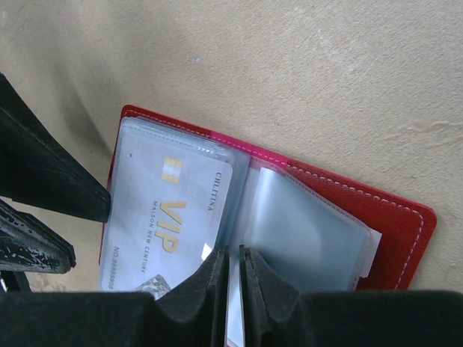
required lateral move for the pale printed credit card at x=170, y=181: Left.
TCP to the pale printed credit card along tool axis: 1.0 inches.
